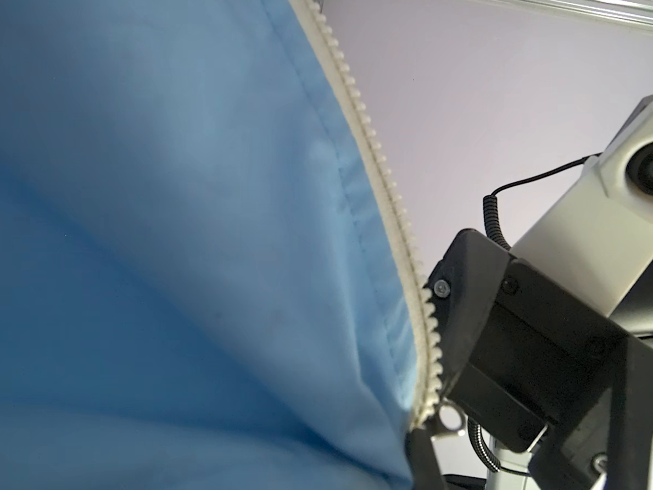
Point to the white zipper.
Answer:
(355, 106)

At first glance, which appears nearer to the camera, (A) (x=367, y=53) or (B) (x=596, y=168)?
(B) (x=596, y=168)

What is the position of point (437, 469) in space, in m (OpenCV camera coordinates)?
(0.023, 0.043, 0.073)

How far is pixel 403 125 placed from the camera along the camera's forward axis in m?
0.73

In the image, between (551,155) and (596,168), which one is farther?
(551,155)

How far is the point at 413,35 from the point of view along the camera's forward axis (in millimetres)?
708

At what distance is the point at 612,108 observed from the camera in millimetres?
613

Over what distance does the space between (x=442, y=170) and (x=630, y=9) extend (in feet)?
1.39

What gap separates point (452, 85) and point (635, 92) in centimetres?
33.8

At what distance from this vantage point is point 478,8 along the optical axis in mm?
671

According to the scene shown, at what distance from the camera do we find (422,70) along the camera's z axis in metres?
0.71

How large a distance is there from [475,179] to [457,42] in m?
0.25

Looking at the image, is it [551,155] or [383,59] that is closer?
[551,155]

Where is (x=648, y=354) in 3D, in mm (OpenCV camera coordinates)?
(109, 35, 109)

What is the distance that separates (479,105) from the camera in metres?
0.69

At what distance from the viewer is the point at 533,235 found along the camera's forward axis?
0.15 m

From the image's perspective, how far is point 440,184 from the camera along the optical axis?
718 mm

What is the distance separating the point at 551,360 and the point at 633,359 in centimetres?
2.8
